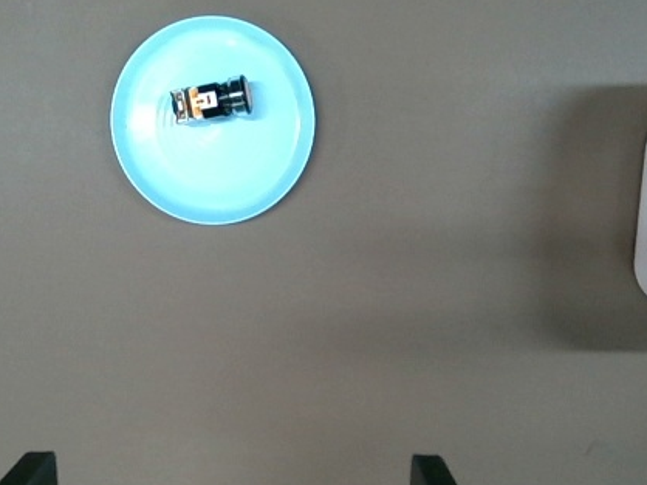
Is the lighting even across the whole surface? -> No, there's a shadow on the right.
What distance is the light blue plate at (x=267, y=178) from the camera at? -> 56.7 centimetres
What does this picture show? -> Seen from above, a round blue plate holds a small black part with orange and white details, with dark gripper tips at the bottom edge and part of a pale object at the right.
For a two-finger grasp, how wide is the light blue plate at (x=267, y=178)? -> 18.7 centimetres
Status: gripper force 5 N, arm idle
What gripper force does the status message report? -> 5 N
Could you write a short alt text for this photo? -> A small black component lies on a light blue plate on a plain grey-brown surface.
